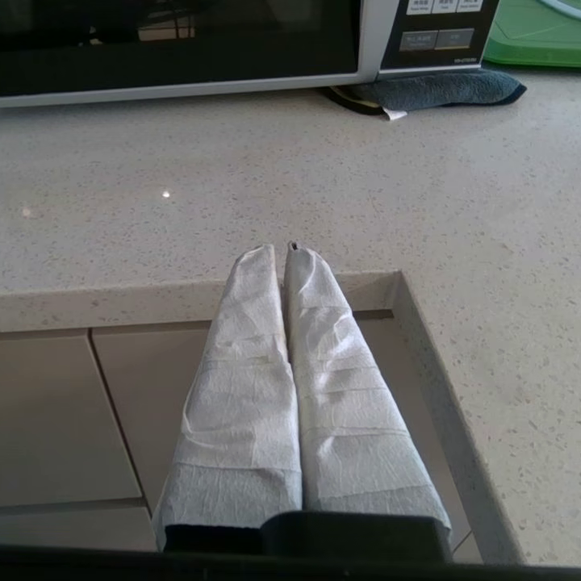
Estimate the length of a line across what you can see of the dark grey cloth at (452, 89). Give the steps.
Physical span ≈ 15.5 cm
Edges: (358, 96), (522, 84)
Span in the image = √((522 − 358)² + (96 − 84)²) = 164 px
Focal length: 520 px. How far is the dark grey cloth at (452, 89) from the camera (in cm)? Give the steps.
Distance = focal length × physical span / span in the image = 520 × 15.5 / 164 = 49.1 cm
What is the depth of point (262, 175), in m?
0.412
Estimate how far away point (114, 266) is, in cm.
34.7
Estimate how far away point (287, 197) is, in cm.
39.3
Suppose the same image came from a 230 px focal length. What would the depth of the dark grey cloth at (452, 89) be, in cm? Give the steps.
Distance = focal length × physical span / span in the image = 230 × 15.5 / 164 = 21.7 cm
